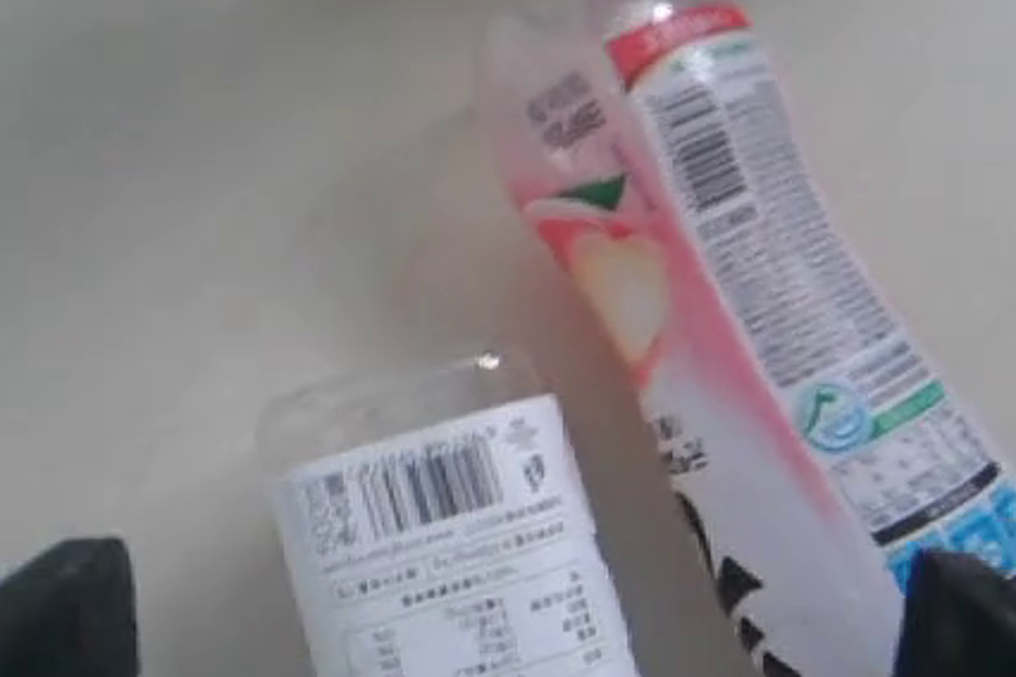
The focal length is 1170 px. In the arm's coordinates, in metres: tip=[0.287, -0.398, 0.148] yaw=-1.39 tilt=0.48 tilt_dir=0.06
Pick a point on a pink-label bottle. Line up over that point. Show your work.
Pink-label bottle: at (762, 311)
Spot straight below the gripper: (494, 547)
Offset right in the picture ≈ 0.052 m
Offset up in the picture ≈ 0.044 m
Picture right, in the arm's axes = (cos(yaw), sin(yaw)) = (cos(-1.39), sin(-1.39)) = (0.180, -0.984)
Picture up, in the arm's axes = (-sin(yaw), cos(yaw)) = (0.984, 0.180)
Move = offset right × picture right + offset up × picture up = 0.052 × (0.180, -0.984) + 0.044 × (0.984, 0.180) = (0.053, -0.043) m
New position = tip + move = (0.287, -0.398) + (0.053, -0.043) = (0.340, -0.441) m
Length of the move = √(0.053² + (-0.043)²) = 0.068 m
Lined up before the move (within 0.02 m)? 0.068 ≥ 0.02, so no
